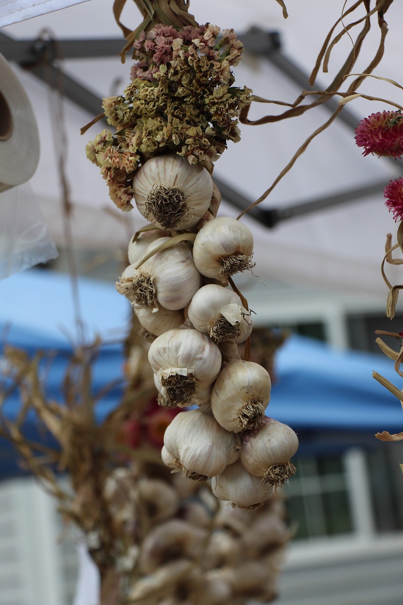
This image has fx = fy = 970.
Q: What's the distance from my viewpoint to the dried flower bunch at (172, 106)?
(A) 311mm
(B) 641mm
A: B
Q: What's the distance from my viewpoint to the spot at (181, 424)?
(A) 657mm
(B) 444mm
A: A
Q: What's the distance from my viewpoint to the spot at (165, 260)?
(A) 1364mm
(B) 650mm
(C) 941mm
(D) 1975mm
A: B
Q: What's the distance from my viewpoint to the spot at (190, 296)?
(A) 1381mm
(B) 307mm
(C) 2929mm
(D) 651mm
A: D
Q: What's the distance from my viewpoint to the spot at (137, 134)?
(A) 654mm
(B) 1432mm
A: A
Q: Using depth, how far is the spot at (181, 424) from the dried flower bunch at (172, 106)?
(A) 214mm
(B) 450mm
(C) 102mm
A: A
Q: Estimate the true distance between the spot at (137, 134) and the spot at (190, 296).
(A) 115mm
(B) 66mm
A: A
